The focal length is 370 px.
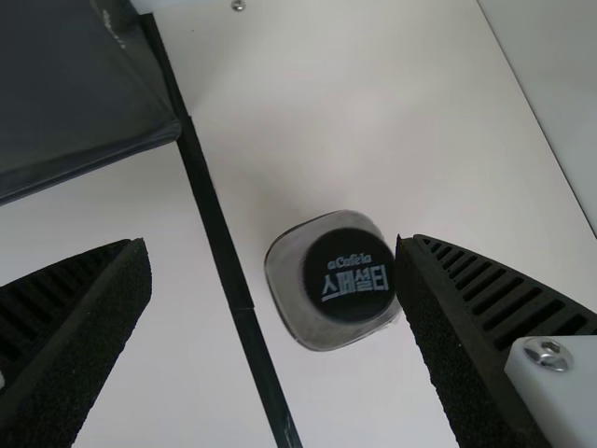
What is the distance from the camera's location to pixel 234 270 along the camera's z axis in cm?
30.6

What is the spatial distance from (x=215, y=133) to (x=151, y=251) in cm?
11.7

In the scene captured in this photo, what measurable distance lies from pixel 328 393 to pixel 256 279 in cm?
10.8

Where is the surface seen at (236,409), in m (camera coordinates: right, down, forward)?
(-0.050, 0.146, 0.287)

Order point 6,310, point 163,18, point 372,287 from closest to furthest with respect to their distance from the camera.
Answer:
point 6,310 → point 372,287 → point 163,18

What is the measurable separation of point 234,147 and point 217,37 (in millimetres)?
112

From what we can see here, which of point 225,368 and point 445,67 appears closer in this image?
point 225,368

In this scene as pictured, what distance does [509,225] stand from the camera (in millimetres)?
322

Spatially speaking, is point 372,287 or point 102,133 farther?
point 102,133

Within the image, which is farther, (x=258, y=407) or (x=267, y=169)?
(x=267, y=169)

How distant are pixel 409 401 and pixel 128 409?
0.22 m

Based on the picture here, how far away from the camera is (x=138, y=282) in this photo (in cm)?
10.9

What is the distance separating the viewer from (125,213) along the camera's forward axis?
0.31m

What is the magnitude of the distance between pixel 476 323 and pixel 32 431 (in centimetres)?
8.5

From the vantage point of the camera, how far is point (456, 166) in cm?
33.0

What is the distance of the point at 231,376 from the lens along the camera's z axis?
29.1cm

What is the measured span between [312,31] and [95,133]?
0.708ft

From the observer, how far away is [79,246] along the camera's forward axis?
12.01 inches

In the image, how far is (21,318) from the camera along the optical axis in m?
0.07

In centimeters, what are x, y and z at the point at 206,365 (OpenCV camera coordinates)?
(-7.4, 11.3, 29.2)

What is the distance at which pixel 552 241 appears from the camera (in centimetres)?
32.2

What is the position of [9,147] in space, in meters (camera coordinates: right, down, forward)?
(-0.198, -0.052, 0.247)

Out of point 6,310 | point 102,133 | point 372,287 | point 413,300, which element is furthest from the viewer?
point 102,133
